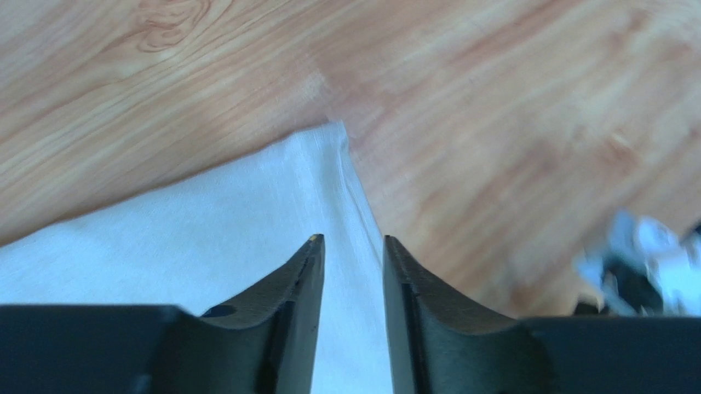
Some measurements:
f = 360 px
[request] Does the surface at (637, 179) lie farther from the camera than the surface at (362, 207)? Yes or no?
[reply] Yes
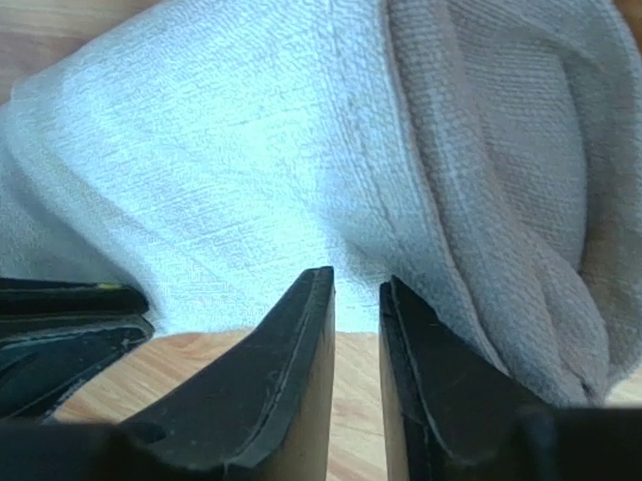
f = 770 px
[request] Does the surface at (209, 163) lie farther from the camera than the surface at (21, 125)? Yes or no?
[reply] No
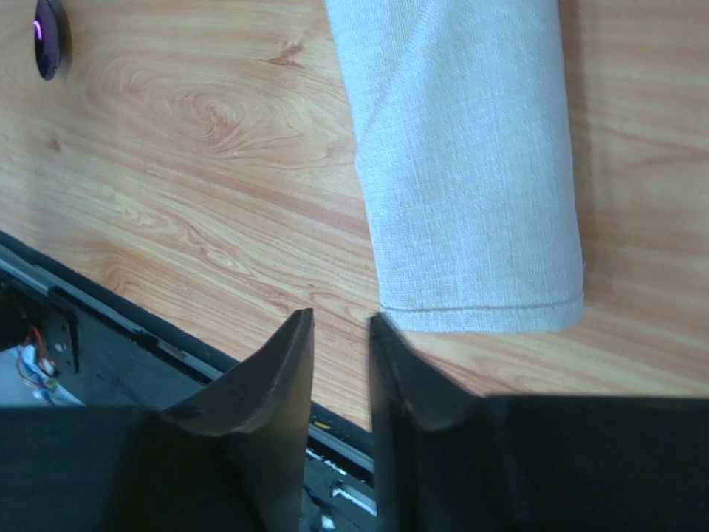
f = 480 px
[request] Does the surface at (164, 130) lie farther from the camera than the surface at (439, 227)? Yes or no?
[reply] Yes
